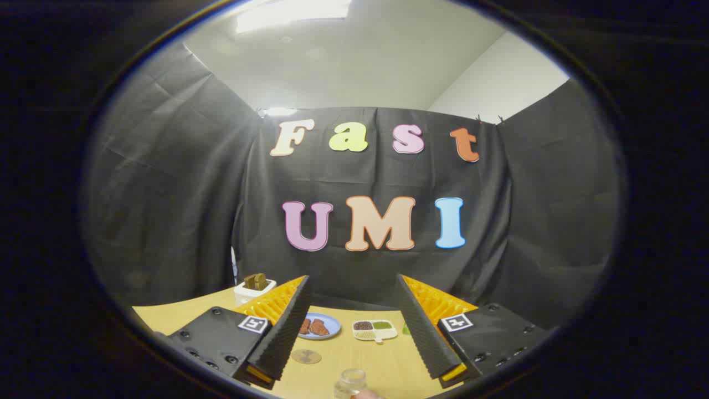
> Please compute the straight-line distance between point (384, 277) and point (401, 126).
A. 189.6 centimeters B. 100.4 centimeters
B. 100.4 centimeters
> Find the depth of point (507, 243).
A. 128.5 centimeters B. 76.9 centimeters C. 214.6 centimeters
B. 76.9 centimeters
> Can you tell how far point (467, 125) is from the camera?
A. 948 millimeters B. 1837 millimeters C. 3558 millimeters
A. 948 millimeters
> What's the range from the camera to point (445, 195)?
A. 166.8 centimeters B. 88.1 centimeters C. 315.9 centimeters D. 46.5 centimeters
B. 88.1 centimeters
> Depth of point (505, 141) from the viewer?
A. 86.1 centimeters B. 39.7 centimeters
A. 86.1 centimeters
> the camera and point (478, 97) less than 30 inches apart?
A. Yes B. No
B. No
